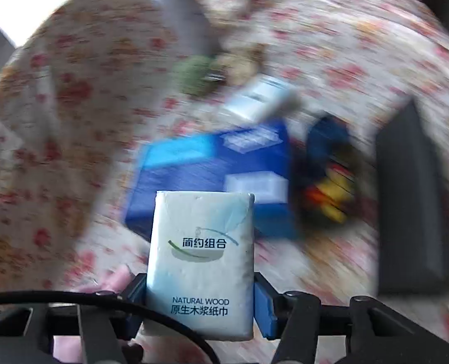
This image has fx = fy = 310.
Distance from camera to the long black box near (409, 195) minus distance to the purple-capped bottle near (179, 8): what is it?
-18.8 centimeters

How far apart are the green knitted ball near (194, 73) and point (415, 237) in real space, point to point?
33.4 centimeters

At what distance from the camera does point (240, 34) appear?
48.0 centimeters

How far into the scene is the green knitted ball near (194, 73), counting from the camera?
40.3 centimeters

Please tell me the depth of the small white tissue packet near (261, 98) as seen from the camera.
33.6 centimeters

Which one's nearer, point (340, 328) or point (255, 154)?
point (340, 328)

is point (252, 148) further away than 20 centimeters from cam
yes

